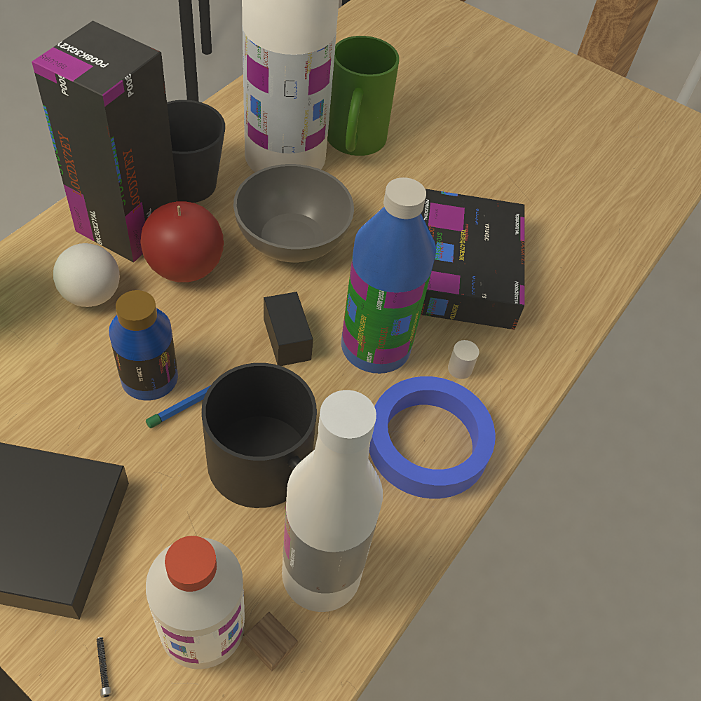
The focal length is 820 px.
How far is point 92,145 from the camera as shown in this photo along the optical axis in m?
0.68

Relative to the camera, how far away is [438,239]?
0.78m

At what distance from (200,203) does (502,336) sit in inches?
13.15

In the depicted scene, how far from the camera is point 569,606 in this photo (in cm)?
144.4

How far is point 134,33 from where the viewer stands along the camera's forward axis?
2.31 meters

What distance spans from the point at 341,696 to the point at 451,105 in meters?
0.68

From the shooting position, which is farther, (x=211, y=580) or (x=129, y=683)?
(x=129, y=683)

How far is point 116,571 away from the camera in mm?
606

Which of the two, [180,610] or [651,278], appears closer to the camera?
[180,610]

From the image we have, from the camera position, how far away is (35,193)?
1914 mm

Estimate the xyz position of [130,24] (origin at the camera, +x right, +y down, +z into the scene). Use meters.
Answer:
(-0.630, -0.933, 2.334)

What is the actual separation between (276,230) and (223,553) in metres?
0.39

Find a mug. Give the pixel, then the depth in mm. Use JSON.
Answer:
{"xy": [257, 427], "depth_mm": 683}

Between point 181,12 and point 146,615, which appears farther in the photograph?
point 181,12

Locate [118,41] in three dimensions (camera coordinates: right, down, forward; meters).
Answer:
(-0.189, -0.252, 0.668)

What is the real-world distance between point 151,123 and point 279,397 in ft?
0.86

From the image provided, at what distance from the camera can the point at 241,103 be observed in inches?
36.82

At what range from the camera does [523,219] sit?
0.81 metres
